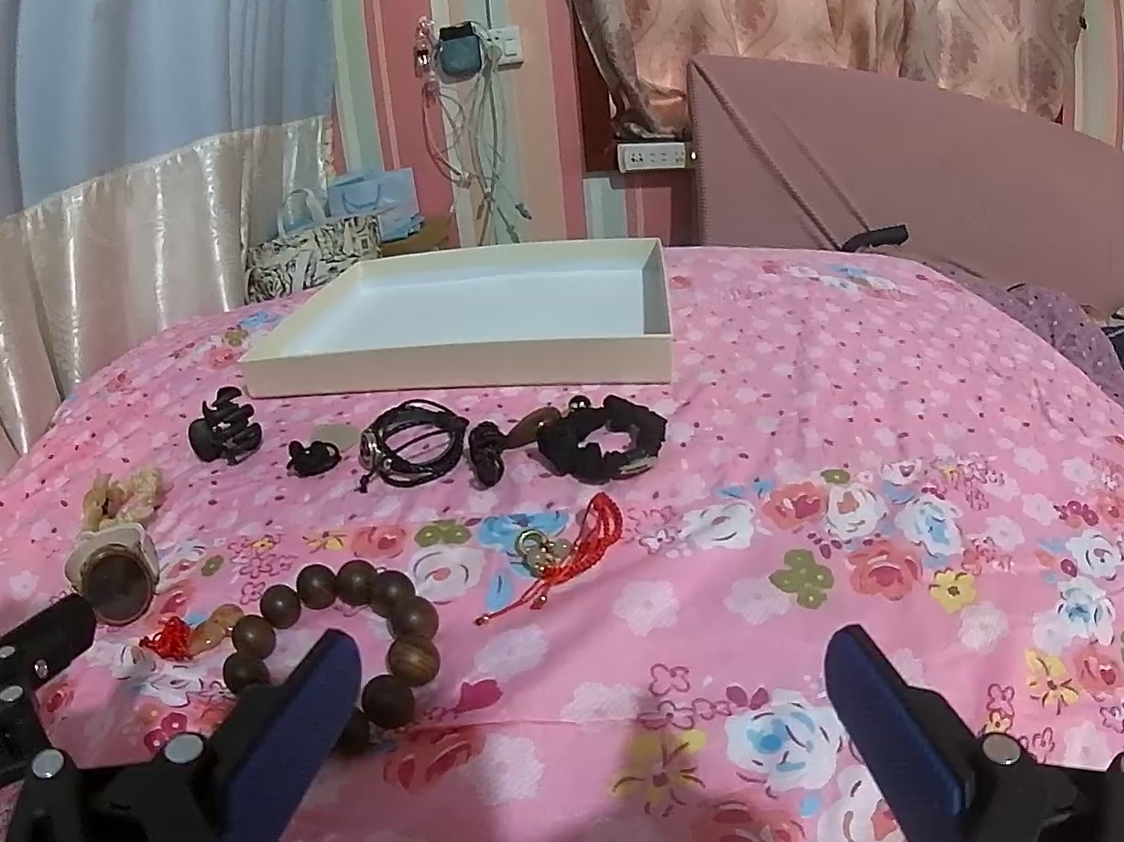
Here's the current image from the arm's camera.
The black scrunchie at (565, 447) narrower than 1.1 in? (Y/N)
N

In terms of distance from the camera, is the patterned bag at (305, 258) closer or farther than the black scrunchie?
farther

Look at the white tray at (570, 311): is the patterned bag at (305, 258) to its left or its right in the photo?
left

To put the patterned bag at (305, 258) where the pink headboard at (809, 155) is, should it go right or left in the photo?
right

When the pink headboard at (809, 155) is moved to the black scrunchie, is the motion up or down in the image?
down

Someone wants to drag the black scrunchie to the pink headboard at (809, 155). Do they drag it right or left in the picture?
right

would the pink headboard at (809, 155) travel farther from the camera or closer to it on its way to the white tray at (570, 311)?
closer

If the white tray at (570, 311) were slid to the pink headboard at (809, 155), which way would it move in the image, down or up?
up

